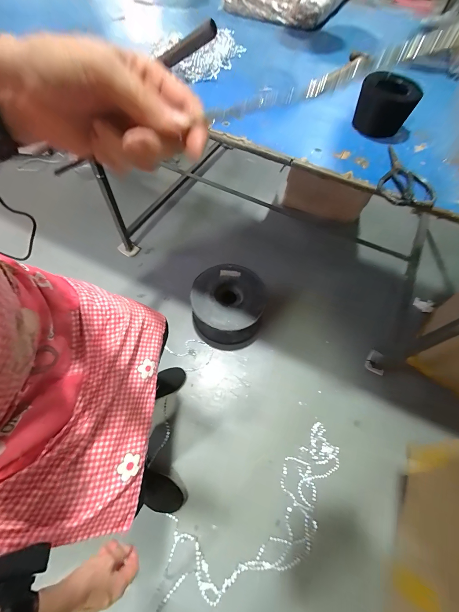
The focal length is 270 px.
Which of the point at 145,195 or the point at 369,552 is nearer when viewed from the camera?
the point at 369,552

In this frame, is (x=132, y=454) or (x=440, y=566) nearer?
(x=132, y=454)

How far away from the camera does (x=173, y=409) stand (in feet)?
3.075

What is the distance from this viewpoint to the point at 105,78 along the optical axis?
0.147m

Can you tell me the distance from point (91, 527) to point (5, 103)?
523 millimetres

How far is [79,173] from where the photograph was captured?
5.117 ft

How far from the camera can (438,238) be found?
4.395 ft

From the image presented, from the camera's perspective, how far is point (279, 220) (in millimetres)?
1468

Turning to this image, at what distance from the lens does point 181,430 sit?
912 millimetres

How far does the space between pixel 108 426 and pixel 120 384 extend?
7.0 centimetres

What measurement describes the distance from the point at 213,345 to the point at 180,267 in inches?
18.69

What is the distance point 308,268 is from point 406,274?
1.490 ft

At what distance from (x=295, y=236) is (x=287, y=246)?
0.224ft

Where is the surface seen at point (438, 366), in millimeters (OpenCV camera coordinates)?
(767, 222, 979)

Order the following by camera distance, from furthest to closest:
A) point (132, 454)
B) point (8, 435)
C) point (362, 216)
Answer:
point (362, 216) → point (132, 454) → point (8, 435)

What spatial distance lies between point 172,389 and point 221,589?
55.9 centimetres

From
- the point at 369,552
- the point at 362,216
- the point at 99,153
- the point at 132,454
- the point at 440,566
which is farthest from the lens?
the point at 362,216

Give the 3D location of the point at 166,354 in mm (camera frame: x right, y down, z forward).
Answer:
(-241, 187, 1024)

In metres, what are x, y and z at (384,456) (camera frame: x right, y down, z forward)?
(0.525, 0.509, 0.899)

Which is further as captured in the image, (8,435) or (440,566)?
(440,566)

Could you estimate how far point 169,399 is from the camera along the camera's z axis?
0.945 m

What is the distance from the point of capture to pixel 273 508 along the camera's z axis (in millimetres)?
832

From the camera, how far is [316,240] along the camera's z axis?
1439mm
